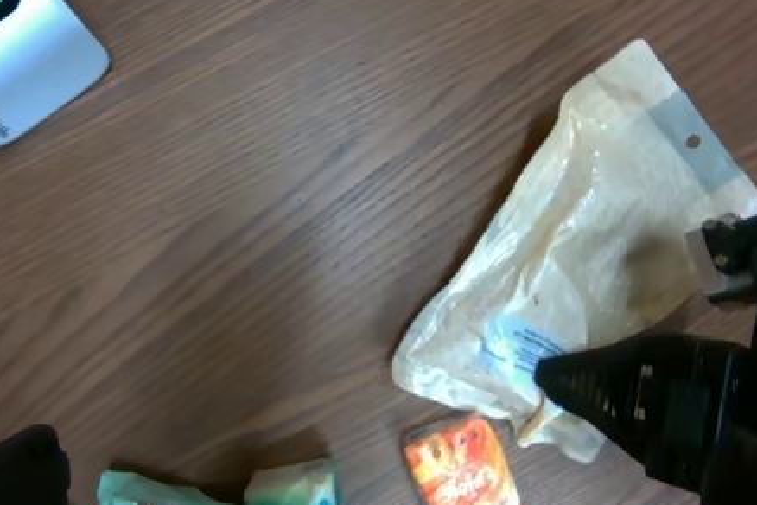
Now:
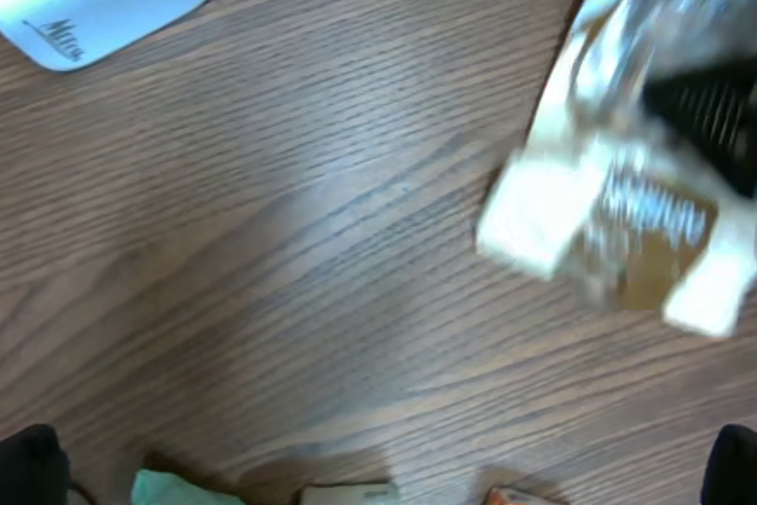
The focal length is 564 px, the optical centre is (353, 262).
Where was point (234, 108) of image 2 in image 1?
[144, 154]
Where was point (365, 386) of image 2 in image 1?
[293, 374]
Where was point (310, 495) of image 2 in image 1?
[256, 477]
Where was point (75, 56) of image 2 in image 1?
[2, 133]
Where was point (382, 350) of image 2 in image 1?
[303, 340]
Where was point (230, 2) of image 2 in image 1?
[128, 68]
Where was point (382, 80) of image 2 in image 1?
[266, 111]
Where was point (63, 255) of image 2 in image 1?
[18, 299]
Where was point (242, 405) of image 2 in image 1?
[189, 406]
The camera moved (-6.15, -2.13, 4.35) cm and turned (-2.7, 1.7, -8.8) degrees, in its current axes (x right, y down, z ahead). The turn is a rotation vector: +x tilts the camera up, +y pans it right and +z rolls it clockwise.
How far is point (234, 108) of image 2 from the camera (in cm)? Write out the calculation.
In image 1: (144, 154)
Lens distortion: small
Without the rotation = (144, 154) rotated by (2.7, -1.7, 8.8) degrees = (144, 92)
Shift in x = 144 - 234 = -90 px
Pixels from centre = 144 - 353 = -209 px
Depth = (focal length * move right - pixels from centre * move ahead) / shift = (564 * (-6.15) - (-209) * 4.35) / (-90) = (-3468.6 - (-909.15)) / (-90) = -2559.45 / (-90) = 28.4 cm
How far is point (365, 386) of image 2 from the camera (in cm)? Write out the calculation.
In image 1: (293, 374)
Lens distortion: small
Without the rotation = (293, 374) rotated by (2.7, -1.7, 8.8) degrees = (262, 335)
Shift in x = 262 - 365 = -103 px
Pixels from centre = 262 - 353 = -91 px
Depth = (focal length * move right - pixels from centre * move ahead) / shift = (564 * (-6.15) - (-91) * 4.35) / (-103) = (-3468.6 - (-395.85)) / (-103) = -3072.75 / (-103) = 29.8 cm
